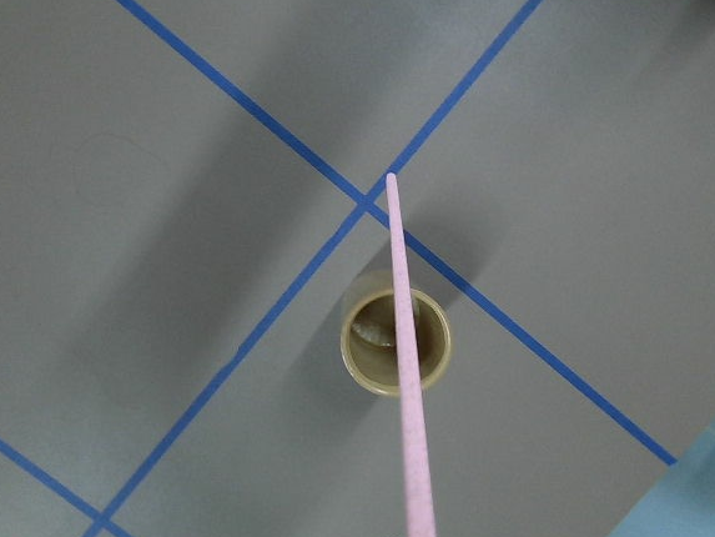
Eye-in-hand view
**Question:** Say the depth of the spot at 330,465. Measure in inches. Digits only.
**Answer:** 21.9

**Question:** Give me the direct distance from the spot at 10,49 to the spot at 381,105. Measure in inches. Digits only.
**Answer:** 12.9

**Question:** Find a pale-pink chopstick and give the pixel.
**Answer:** 406,339

